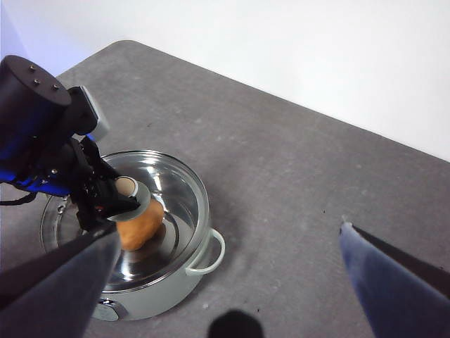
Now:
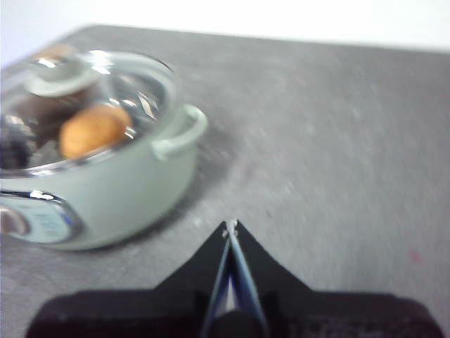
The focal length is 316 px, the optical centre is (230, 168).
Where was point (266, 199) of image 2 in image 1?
[258, 295]
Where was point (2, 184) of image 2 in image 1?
hidden
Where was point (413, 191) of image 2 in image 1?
hidden
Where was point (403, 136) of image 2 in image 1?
hidden
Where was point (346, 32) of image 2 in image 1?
[356, 123]
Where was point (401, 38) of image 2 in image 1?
[400, 142]
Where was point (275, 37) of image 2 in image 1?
[294, 108]
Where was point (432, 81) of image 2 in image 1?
[413, 199]
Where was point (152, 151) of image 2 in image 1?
[186, 272]
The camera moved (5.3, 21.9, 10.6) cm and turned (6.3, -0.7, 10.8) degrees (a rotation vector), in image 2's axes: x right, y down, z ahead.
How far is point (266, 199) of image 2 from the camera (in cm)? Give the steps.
Same point in image 1: (258, 295)
Lens distortion: small
Without the rotation = (258, 295) rotated by (-6.3, 0.7, -10.8) degrees = (291, 329)
Disparity in y = 329 - 199 = 130 px
Pixels from centre = 329 - 168 = 161 px
Depth = (focal length * move down - pixels from centre * move ahead) / disparity = (316 * 21.9 - 161 * 10.6) / 130 = (6920.4 - 1706.6) / 130 = 5213.8 / 130 = 40.1 cm
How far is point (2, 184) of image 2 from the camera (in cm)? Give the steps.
Same point in image 1: hidden, so can't triangulate
Depth by eye ≈ 27.8 cm
